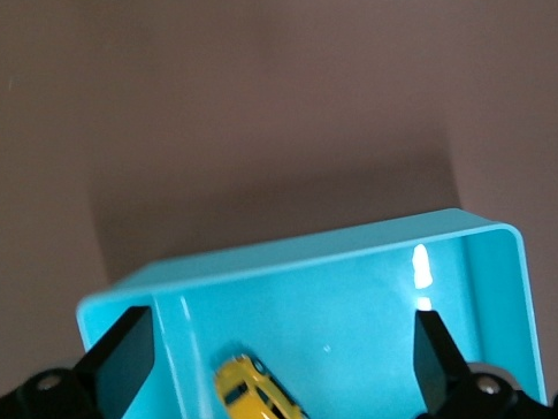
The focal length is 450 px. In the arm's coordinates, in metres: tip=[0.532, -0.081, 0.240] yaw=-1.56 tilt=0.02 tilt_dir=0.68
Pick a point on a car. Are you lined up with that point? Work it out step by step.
Car: at (259, 405)
Spot straight below the gripper: (306, 197)
Error right in the picture ≈ -0.043 m
Error up in the picture ≈ -0.177 m
Picture right, in the arm's axes = (cos(yaw), sin(yaw)) = (cos(-1.56), sin(-1.56)) = (0.011, -1.000)
Picture up, in the arm's axes = (-sin(yaw), cos(yaw)) = (1.000, 0.011)
Move = error right × picture right + error up × picture up = -0.043 × (0.011, -1.000) + (-0.177) × (1.000, 0.011) = (-0.177, 0.041) m
Target = tip + move = (0.532, -0.081) + (-0.177, 0.041) = (0.355, -0.040) m
Length of the move = √((-0.177)² + 0.041²) = 0.182 m
Lined up (within 0.02 m)? 0.182 ≥ 0.02, so no
